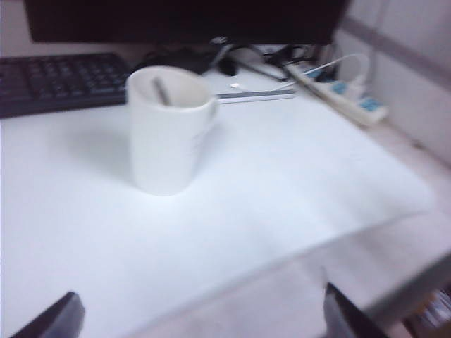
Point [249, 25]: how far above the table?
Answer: Its height is 4.5 inches.
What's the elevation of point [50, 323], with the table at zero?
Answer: It's 7.2 inches up.
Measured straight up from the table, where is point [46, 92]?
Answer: Its height is 0.7 inches.
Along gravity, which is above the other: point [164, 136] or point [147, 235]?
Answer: Point [164, 136] is higher.
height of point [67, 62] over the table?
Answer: It's 0.7 inches up.
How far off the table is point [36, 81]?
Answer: Its height is 0.7 inches.
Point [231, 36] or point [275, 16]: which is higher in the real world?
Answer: Point [275, 16] is higher.
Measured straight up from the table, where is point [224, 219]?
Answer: It's 0.0 inches up.
